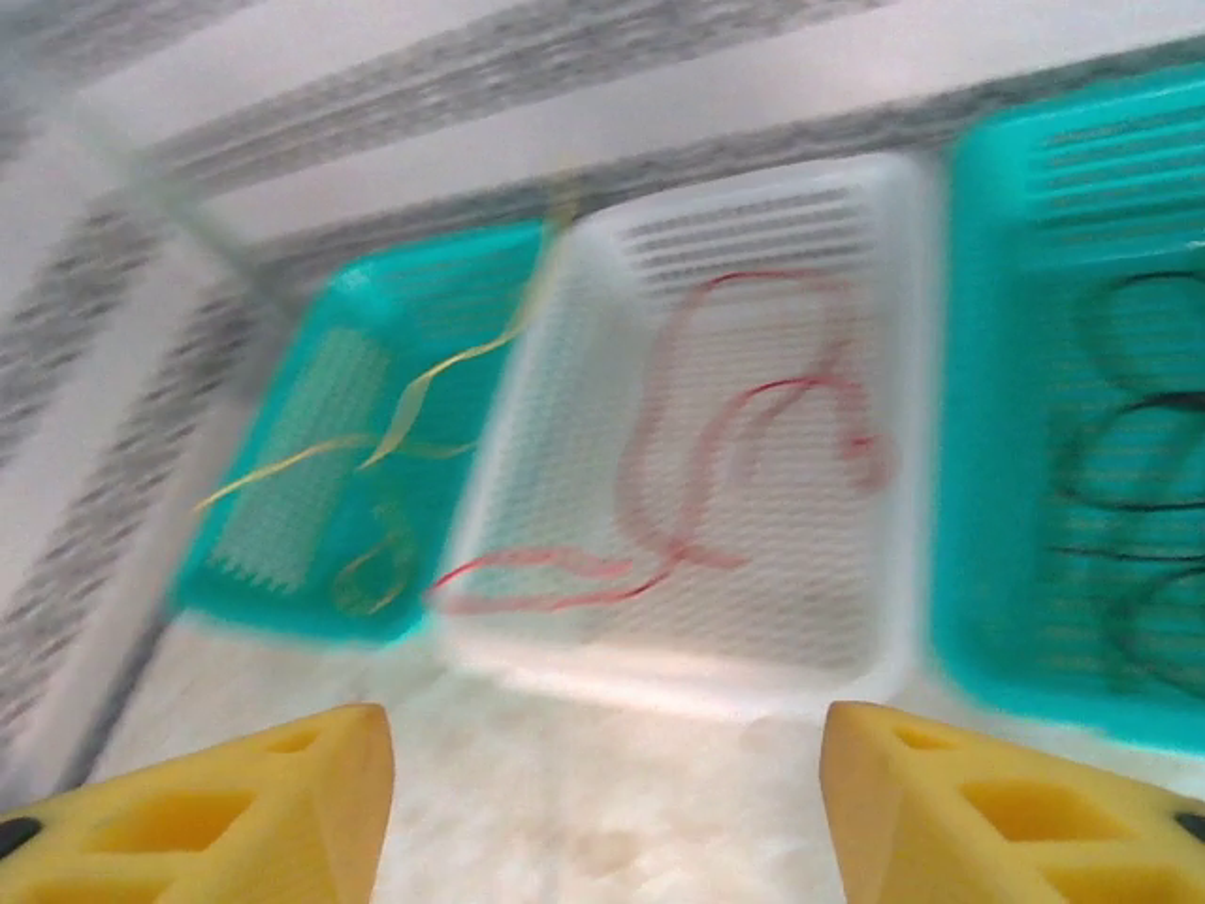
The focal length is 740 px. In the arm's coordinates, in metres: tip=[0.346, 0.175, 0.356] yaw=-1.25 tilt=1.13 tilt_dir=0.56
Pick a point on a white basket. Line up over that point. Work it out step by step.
White basket: pixel (793, 631)
Where the gripper would land: below the picture
Error right in the picture ≈ -0.042 m
Error up in the picture ≈ 0.148 m
Picture right, in the arm's axes = (cos(yaw), sin(yaw)) = (cos(-1.25), sin(-1.25)) = (0.315, -0.949)
Picture up, in the arm's axes = (-sin(yaw), cos(yaw)) = (0.949, 0.315)
Move = error right × picture right + error up × picture up = -0.042 × (0.315, -0.949) + 0.148 × (0.949, 0.315) = (0.127, 0.086) m
Goal = tip + move = (0.346, 0.175) + (0.127, 0.086) = (0.473, 0.261) m
Length of the move = √(0.127² + 0.086²) = 0.153 m
Lined up to begin with (within 0.02 m)? 0.153 ≥ 0.02, so no
